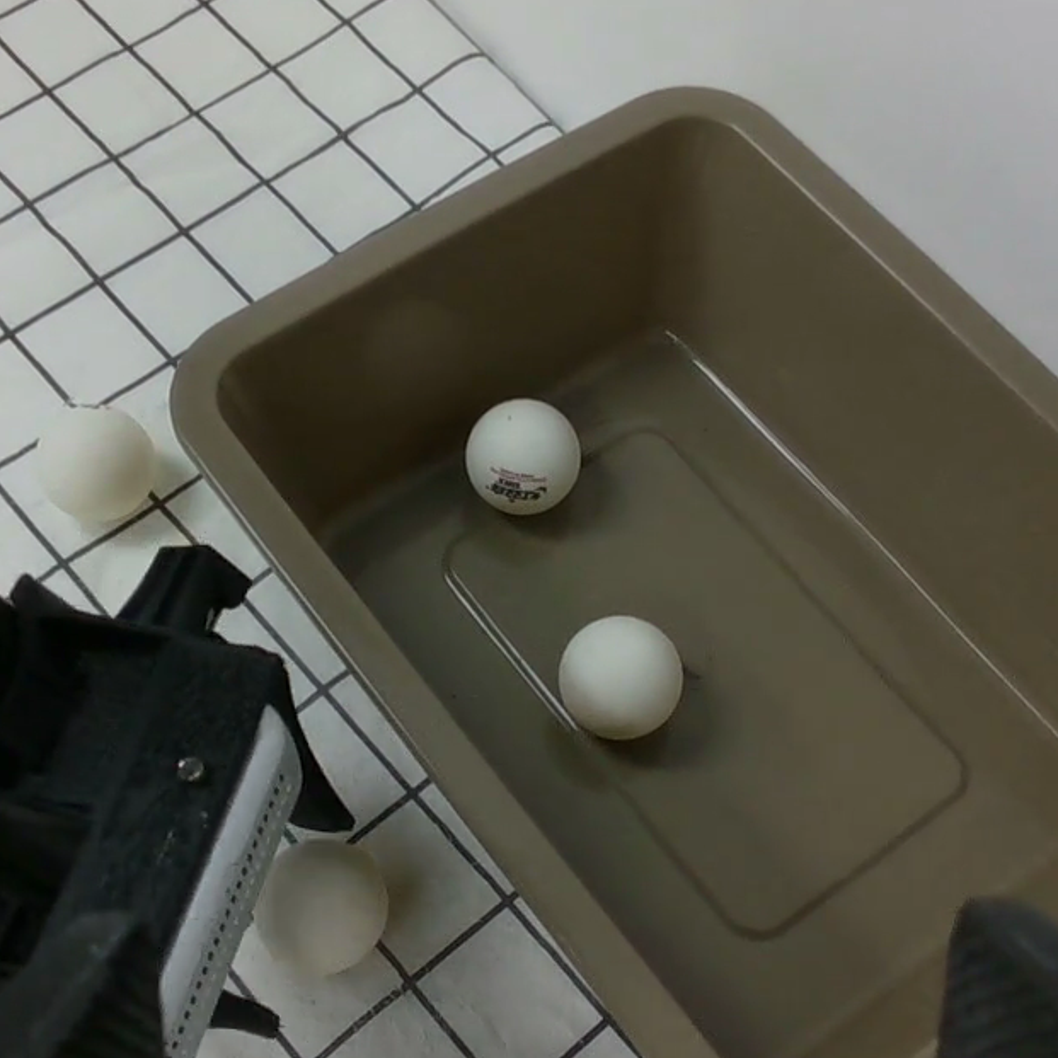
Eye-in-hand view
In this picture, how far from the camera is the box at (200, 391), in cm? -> 47.1 cm from the camera.
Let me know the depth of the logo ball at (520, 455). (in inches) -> The camera is 20.9 in from the logo ball at (520, 455).
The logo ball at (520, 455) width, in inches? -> Best guess: 1.6 in.
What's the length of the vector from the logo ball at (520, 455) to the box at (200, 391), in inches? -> About 4.5 in apart.
